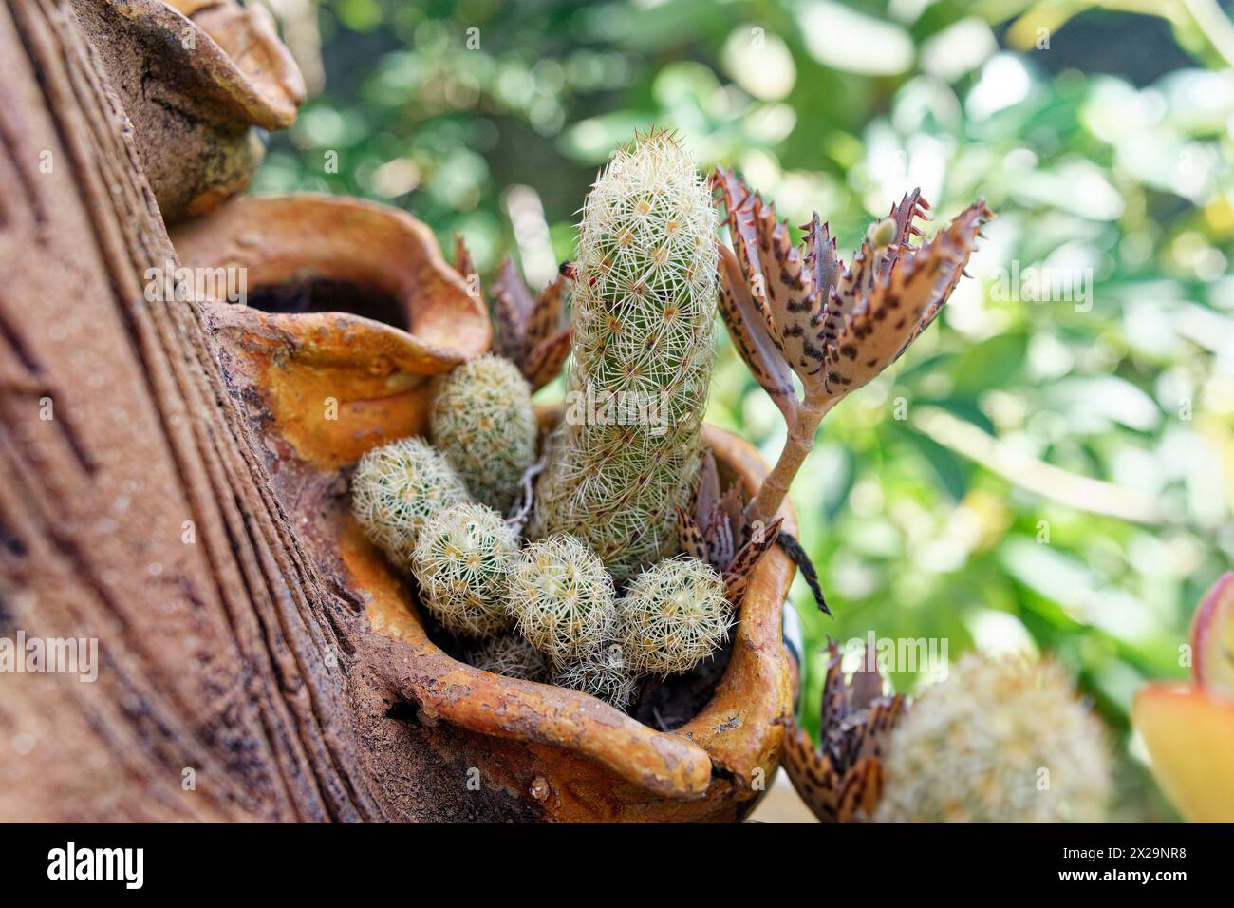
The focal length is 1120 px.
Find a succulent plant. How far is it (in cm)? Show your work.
Pixel: (633, 358)
Edges: (615, 577), (663, 132)
Size in pixels = sqrt((663 - 615)^2 + (577 - 132)^2) = 448 px
Actual size: about 8.9 cm
Depth = focal length * actual size / size in pixels = 1120 * 8.9 / 448 = 22.2 cm
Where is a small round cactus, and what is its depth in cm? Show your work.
Pixel: (998, 750)
Edges: (884, 760), (1103, 740)
Size in pixels = sqrt((1103 - 884)^2 + (760 - 740)^2) = 220 px
Actual size: about 3.6 cm
Depth = focal length * actual size / size in pixels = 1120 * 3.6 / 220 = 18.3 cm
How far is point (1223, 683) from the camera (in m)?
0.175
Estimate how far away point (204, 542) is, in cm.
18.4
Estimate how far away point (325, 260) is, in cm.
28.8
